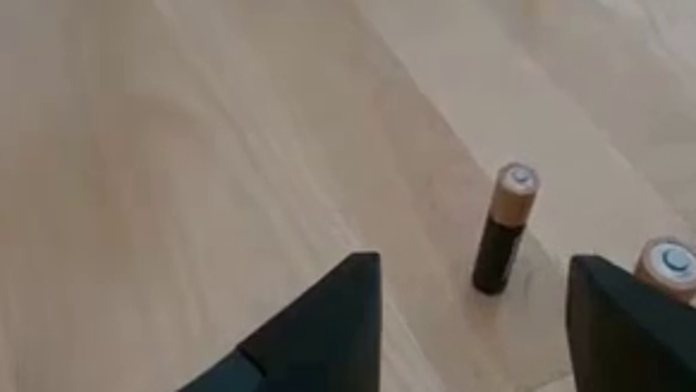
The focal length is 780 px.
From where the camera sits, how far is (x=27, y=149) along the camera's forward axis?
0.236 m

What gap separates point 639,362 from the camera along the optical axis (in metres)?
0.080

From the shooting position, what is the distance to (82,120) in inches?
9.66

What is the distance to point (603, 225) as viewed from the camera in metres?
0.224

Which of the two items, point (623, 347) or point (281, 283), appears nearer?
point (623, 347)

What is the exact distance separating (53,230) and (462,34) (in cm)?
15.3

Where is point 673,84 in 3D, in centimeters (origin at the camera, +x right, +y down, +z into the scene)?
(11.6, -3.9, 26.7)

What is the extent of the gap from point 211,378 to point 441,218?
0.515 ft

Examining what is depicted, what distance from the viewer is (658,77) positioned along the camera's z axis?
269 mm

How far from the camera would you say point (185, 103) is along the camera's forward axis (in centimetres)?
25.2

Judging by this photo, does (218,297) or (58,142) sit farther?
(58,142)

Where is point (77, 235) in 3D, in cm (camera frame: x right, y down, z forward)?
(-7.2, 1.0, 21.6)

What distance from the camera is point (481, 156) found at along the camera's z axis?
0.789ft

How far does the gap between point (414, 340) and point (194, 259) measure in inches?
2.46

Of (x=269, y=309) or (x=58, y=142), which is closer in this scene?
(x=269, y=309)

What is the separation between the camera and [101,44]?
0.883 ft

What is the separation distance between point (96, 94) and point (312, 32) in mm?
76

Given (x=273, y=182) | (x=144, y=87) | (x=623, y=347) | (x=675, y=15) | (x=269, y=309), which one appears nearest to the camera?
(x=623, y=347)

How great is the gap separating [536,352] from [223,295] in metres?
0.081

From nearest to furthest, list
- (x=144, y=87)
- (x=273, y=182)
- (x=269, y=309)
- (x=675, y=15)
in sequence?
(x=269, y=309), (x=273, y=182), (x=144, y=87), (x=675, y=15)

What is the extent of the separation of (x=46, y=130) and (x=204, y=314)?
84mm

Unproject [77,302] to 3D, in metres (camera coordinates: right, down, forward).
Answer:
(-0.067, 0.026, 0.203)

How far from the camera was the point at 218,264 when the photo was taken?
0.693ft
